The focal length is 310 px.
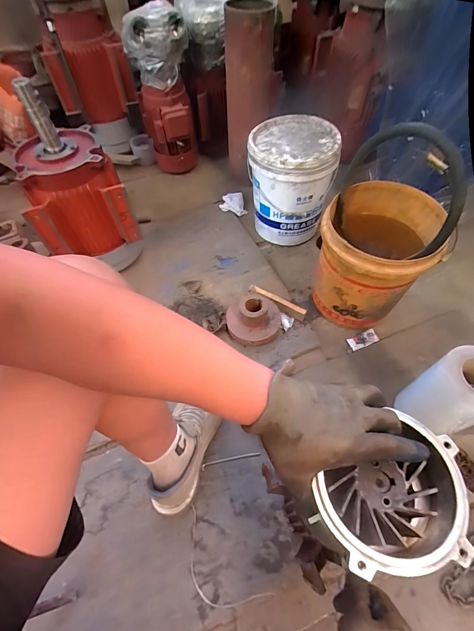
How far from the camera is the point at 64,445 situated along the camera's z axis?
332 mm

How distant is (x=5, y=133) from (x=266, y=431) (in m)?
1.75

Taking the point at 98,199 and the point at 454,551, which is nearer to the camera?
the point at 454,551

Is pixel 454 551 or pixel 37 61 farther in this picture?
pixel 37 61

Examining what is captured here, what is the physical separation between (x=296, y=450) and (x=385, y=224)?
784 millimetres

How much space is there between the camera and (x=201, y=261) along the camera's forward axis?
107.5 cm

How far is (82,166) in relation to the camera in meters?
0.78

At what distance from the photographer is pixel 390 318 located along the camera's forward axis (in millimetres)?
948

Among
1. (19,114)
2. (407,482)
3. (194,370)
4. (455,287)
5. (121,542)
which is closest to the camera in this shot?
(194,370)

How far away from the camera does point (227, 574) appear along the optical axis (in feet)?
2.00

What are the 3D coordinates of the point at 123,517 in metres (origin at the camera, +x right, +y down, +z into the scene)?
(-0.248, 0.445, 0.675)

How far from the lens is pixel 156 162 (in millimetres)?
1381

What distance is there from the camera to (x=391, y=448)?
31.0 cm

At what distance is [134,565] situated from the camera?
625 millimetres

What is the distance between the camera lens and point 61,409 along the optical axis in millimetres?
327

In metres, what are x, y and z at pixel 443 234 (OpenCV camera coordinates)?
(0.426, -0.167, 0.629)

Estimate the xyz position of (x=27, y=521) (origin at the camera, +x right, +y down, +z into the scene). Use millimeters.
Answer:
(-209, 207, 310)

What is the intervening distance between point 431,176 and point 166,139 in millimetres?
952

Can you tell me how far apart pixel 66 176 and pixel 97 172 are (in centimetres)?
7.5

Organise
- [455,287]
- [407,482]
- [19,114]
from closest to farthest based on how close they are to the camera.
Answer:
[407,482] → [455,287] → [19,114]

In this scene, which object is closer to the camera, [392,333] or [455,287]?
[392,333]

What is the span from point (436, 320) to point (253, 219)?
713mm

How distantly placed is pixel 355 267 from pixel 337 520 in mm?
547
